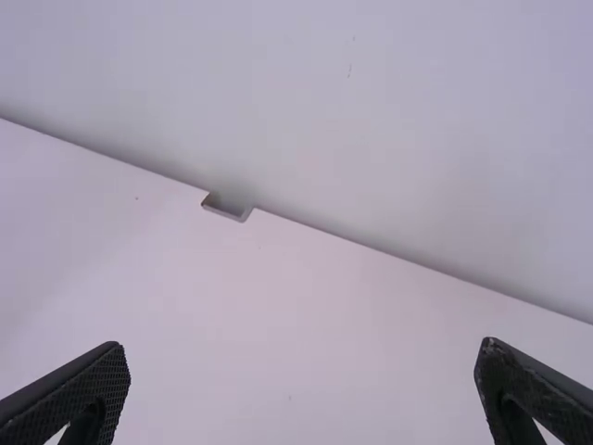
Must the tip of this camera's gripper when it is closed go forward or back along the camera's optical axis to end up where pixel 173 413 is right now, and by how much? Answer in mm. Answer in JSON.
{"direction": "forward", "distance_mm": 216}

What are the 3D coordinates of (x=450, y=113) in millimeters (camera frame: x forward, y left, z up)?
(337, -143, 106)

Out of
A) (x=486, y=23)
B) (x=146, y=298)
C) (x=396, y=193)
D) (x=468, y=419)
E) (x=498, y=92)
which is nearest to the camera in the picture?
(x=486, y=23)

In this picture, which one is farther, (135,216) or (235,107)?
(135,216)

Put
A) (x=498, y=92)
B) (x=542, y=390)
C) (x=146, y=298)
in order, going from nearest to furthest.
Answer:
(x=542, y=390) → (x=498, y=92) → (x=146, y=298)

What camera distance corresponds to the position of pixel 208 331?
1.193ft

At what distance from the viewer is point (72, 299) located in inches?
14.49

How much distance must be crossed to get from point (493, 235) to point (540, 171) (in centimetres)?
9.0

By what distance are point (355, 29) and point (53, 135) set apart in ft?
1.70

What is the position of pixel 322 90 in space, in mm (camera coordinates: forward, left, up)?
(369, -26, 139)

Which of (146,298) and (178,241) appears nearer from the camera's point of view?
(146,298)

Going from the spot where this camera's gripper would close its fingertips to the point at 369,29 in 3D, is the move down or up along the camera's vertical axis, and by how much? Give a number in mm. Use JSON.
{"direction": "up", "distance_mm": 208}

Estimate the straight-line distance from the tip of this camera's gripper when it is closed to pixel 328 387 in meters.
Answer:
0.27

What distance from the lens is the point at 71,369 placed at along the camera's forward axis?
0.07 metres

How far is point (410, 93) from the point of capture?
0.34 metres

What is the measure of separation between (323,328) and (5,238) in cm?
37.1

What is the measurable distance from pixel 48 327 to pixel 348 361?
293 mm

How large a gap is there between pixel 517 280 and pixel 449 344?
0.13 metres

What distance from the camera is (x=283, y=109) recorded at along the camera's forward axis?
1.313 feet

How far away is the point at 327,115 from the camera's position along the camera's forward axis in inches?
15.18

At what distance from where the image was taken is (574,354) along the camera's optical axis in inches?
15.40

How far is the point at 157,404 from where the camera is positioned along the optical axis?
31.3cm

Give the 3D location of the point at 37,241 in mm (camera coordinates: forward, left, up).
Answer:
(410, 296, -17)

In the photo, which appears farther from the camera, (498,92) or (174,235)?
(174,235)

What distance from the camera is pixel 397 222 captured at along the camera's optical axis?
445mm

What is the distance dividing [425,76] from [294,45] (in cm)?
12.7

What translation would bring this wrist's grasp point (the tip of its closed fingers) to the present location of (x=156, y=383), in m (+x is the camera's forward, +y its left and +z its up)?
(0.230, 0.128, -0.106)
